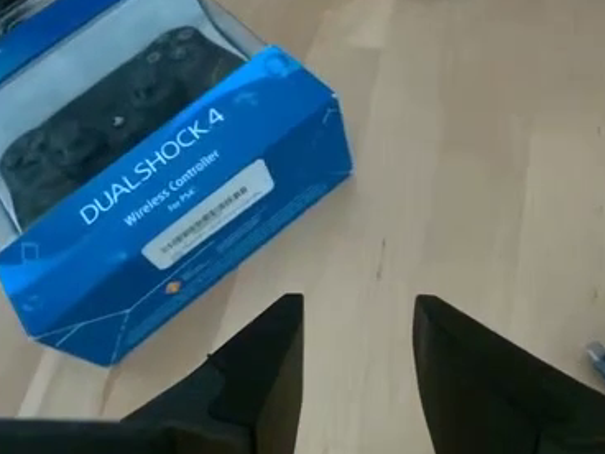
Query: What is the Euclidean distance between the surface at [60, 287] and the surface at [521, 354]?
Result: 8.0 inches
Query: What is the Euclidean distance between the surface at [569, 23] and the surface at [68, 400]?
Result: 14.1 inches
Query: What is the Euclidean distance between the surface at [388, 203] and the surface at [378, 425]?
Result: 4.5 inches
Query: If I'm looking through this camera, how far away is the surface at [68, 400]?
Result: 10.8 inches
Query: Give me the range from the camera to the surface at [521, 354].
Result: 3.1 inches
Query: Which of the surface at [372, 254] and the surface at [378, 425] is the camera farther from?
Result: the surface at [372, 254]
